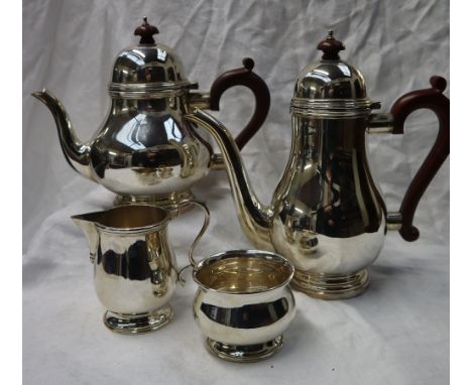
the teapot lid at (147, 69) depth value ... 72 cm
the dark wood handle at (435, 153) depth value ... 65 cm
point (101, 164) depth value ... 73 cm
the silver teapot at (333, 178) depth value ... 63 cm
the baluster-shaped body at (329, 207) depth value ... 63 cm
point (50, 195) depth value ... 90 cm
